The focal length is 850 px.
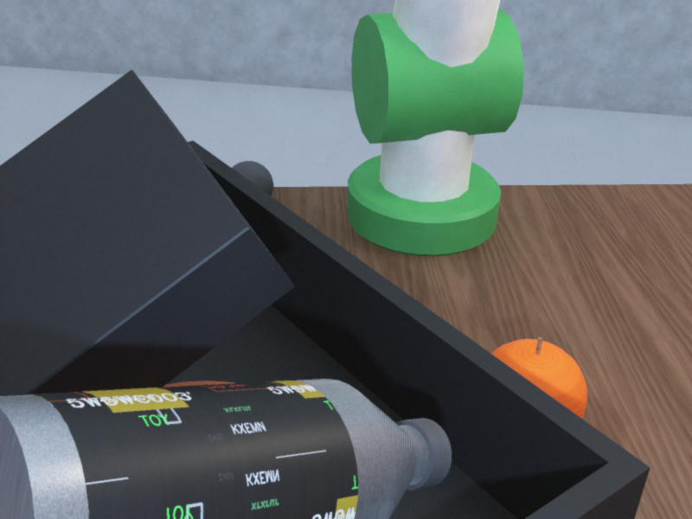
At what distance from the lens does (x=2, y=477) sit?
0.23m

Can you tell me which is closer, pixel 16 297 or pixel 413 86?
pixel 16 297

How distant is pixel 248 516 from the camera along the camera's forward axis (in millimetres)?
265

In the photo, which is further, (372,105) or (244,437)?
(372,105)

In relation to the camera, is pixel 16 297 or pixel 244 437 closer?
pixel 244 437

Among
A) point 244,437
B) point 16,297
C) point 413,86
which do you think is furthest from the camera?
point 413,86

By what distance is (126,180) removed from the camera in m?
0.40

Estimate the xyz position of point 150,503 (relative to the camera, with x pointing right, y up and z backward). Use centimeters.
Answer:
(-5.5, -6.9, -24.1)

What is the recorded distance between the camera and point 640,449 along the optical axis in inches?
18.76

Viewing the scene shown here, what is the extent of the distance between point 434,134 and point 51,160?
0.921 ft

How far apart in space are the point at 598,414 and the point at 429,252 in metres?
0.19

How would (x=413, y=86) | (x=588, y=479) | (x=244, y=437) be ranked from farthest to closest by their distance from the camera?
(x=413, y=86) > (x=588, y=479) > (x=244, y=437)

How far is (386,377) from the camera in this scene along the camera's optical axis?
48.8 cm

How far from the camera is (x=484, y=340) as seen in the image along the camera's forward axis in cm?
55.7

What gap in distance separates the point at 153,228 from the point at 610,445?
0.22 metres

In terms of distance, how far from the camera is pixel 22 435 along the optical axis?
0.23 m

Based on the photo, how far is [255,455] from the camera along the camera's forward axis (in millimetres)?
272

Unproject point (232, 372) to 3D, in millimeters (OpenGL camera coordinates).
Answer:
(-69, -68, -517)

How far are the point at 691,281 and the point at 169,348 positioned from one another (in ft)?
1.38

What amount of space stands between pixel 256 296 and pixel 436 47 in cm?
27.6

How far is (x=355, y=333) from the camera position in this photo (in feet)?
1.64

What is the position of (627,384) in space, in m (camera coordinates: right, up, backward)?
(0.173, -0.077, -0.524)
